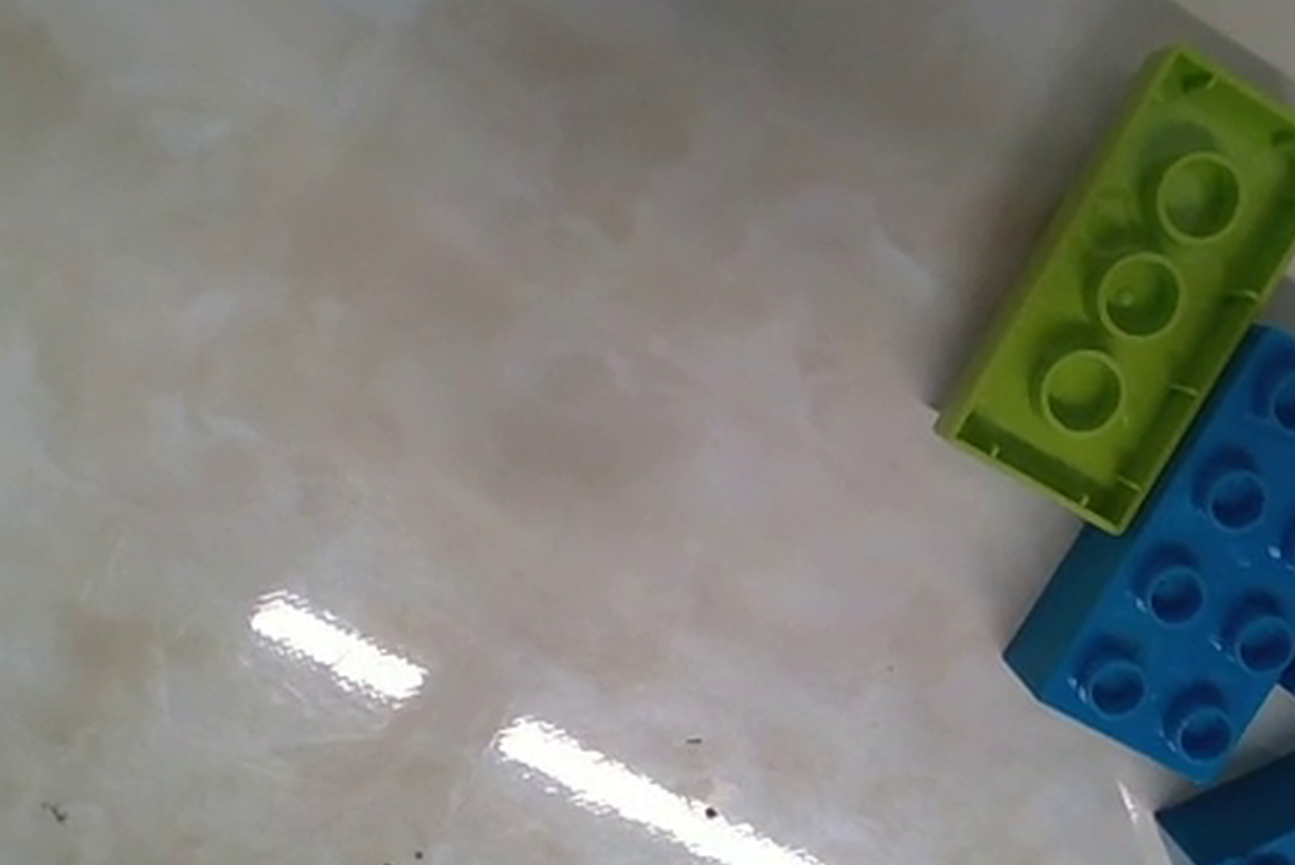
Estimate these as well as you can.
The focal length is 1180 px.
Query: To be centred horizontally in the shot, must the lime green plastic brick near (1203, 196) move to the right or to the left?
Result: left
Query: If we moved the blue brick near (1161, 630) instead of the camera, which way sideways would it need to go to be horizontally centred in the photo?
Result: left
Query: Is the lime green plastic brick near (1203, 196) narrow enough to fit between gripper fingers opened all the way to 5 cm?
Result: yes
